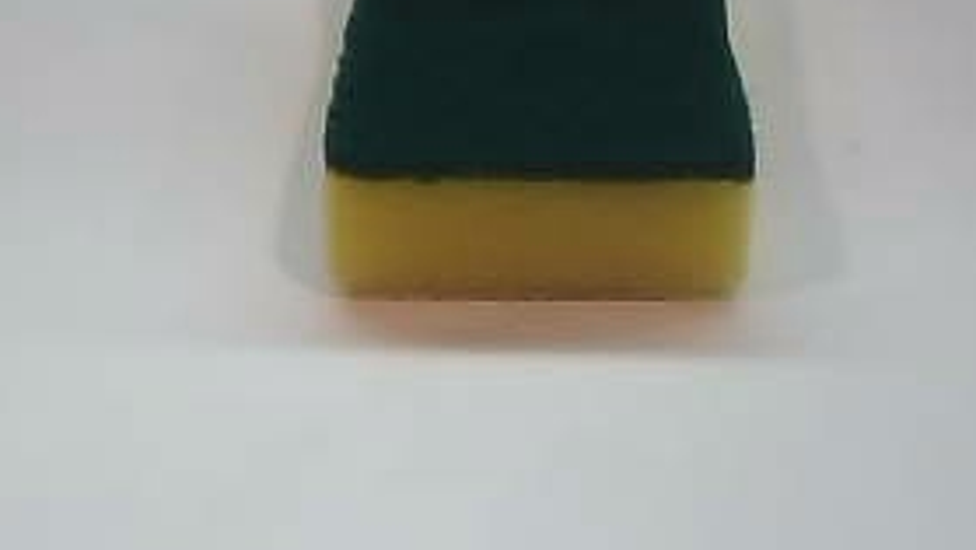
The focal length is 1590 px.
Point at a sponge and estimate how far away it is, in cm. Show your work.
Pixel: (536, 131)
Endpoints: (341, 66), (736, 66)
Size in pixels = 736 − 341 = 395 px
Actual size ≈ 6.7 cm
Depth = focal length × actual size ÷ size in pixels = 1590 × 6.7 ÷ 395 = 27.0 cm
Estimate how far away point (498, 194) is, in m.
0.257
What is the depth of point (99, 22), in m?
0.342
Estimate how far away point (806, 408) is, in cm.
24.7
